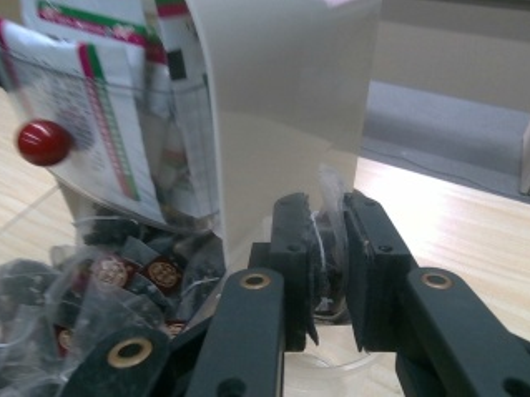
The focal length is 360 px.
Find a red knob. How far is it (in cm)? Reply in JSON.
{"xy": [44, 142], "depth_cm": 12.9}
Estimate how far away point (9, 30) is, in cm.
12.6
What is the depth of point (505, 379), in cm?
4.8
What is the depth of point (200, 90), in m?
0.117
